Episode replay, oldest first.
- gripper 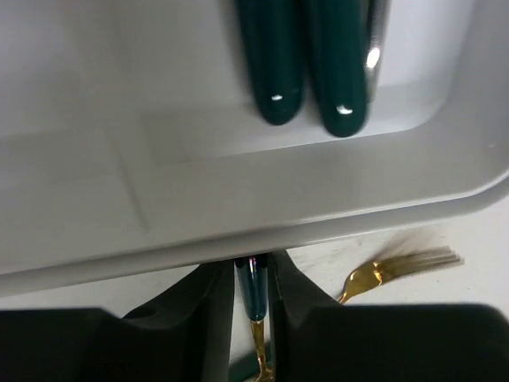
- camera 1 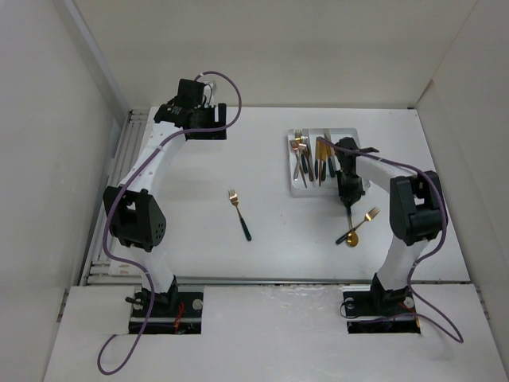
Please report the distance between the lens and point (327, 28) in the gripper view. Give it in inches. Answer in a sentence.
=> It's roughly 3.4 inches from the lens.
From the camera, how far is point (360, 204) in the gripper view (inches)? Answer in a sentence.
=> Point (360, 204) in the gripper view sits about 3.8 inches away.
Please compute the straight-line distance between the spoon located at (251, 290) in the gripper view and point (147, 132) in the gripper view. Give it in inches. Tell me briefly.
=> Roughly 3.2 inches.
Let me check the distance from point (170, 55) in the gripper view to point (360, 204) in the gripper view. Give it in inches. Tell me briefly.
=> Best guess: 2.6 inches.
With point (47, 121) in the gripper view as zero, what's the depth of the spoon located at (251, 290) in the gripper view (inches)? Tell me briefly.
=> Roughly 2.0 inches farther from the camera.
